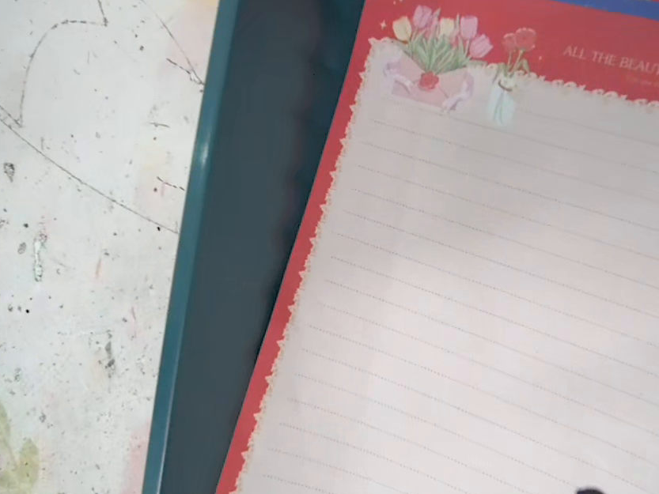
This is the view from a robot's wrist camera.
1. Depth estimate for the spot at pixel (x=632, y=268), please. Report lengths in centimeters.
17.9 cm
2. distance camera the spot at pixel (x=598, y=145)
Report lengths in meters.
0.183 m
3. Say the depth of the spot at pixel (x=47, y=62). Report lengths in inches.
11.6 in
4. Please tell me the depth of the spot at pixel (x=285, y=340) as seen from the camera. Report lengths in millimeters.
220 mm
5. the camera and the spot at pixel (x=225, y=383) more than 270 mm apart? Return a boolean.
false
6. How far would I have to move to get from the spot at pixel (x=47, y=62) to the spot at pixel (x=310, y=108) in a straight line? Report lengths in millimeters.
165 mm
